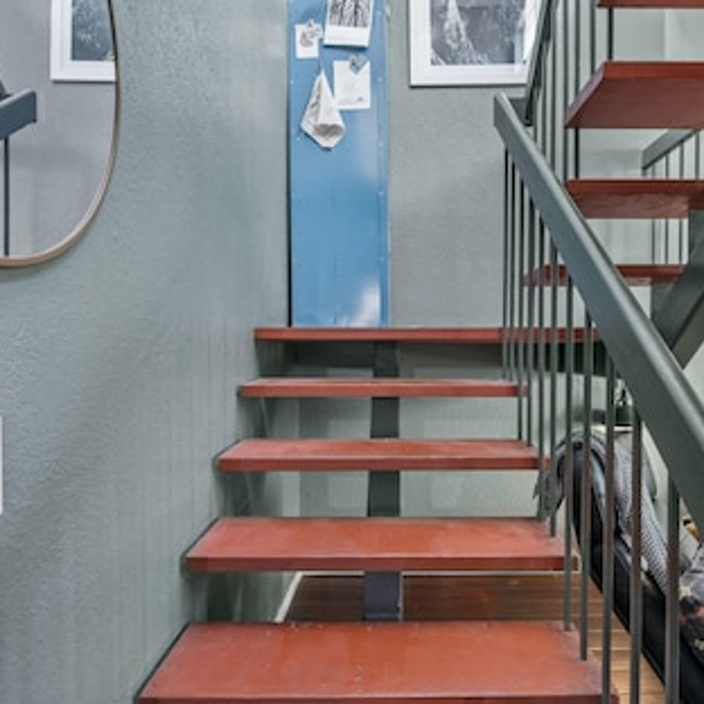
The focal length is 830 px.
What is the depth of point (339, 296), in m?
2.858
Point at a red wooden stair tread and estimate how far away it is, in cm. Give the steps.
Pixel: (373, 671)
Edge pixels: (152, 675), (599, 671)
Apparent size = sqrt((599 - 152)^2 + (675 - 671)^2) = 447 px
True size: about 76.1 cm
Distance from the camera = focal length * true size / apparent size = 830 * 76.1 / 447 = 141.3 cm
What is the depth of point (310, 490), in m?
3.043
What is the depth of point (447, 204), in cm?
311.4
